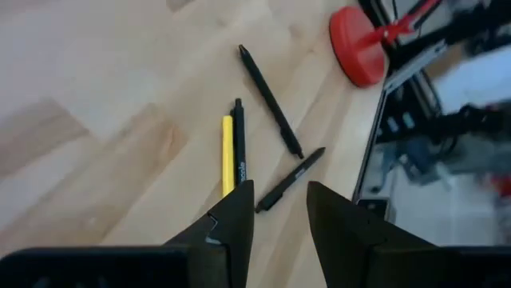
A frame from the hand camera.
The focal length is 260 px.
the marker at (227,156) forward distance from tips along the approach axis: 11.9 centimetres
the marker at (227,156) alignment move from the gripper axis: 3.7 centimetres left; 3.2 centimetres down
